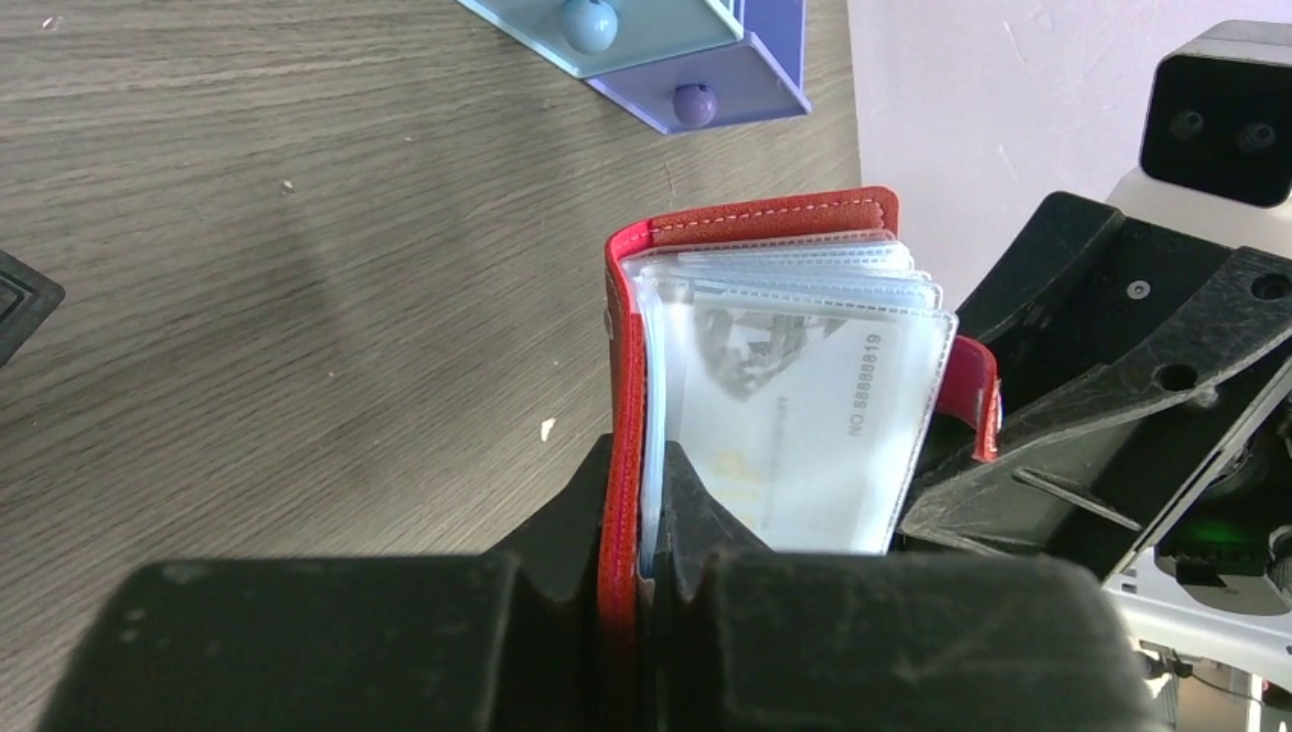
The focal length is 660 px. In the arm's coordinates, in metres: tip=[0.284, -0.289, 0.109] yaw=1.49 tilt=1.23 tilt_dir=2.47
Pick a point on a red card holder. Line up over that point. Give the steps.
Red card holder: pixel (858, 209)
Where the gripper would land: (631, 448)
Gap right in the image: about 0.022 m
Gap up in the image: about 0.053 m
Image right, in the arm's axes = (cos(yaw), sin(yaw)) = (cos(1.49), sin(1.49)) = (0.081, 0.997)
Image up, in the arm's axes = (-sin(yaw), cos(yaw)) = (-0.997, 0.081)
Move = gap right * image right + gap up * image up = 0.022 * (0.081, 0.997) + 0.053 * (-0.997, 0.081) = (-0.051, 0.026) m
Goal = tip + move = (0.284, -0.289) + (-0.051, 0.026) = (0.233, -0.263) m
Length of the move = sqrt((-0.051)^2 + 0.026^2) = 0.057 m
Lined up already (within 0.02 m)? 0.057 >= 0.02, so no
